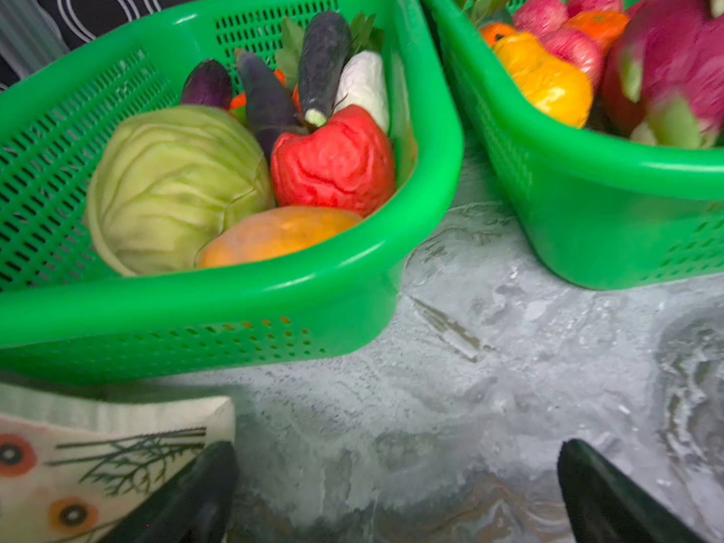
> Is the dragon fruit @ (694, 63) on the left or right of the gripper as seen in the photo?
right
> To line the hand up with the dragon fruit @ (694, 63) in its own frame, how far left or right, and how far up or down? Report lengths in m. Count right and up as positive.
0.17, 0.10
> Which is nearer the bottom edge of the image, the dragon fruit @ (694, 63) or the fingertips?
The fingertips
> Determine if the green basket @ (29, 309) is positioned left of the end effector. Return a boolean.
True
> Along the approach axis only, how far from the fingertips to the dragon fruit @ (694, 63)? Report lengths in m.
0.16
